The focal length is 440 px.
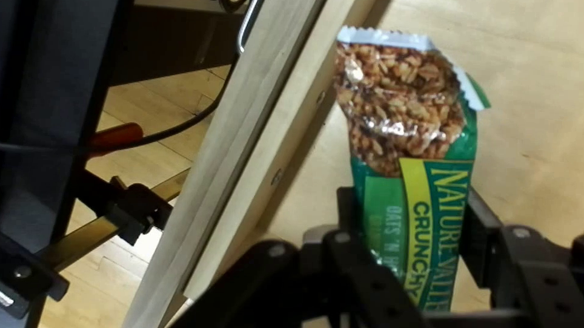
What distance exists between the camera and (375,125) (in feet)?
0.440

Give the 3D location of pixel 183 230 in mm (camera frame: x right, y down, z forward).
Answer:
(-57, 35, 238)

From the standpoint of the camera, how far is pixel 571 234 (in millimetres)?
290

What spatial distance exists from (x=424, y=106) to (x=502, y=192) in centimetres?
19.7

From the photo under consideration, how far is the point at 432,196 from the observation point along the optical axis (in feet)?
0.449

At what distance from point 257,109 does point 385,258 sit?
0.321ft

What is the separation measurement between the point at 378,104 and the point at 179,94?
3.418 feet

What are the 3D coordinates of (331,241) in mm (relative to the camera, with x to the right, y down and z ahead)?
(11, 22, 122)

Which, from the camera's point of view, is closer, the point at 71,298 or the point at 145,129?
the point at 145,129

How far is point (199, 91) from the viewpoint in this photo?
1.104 m

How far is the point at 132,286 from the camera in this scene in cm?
132.2

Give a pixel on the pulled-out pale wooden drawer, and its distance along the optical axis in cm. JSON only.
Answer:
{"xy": [576, 106], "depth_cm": 26.8}

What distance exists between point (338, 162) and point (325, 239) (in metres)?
0.196

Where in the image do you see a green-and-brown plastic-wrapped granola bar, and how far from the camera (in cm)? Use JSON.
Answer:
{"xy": [409, 112], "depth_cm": 13.2}

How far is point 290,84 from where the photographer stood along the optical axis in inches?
8.55

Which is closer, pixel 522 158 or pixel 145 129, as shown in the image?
pixel 522 158

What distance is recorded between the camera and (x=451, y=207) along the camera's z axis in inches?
5.44

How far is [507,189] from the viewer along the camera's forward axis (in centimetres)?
29.4
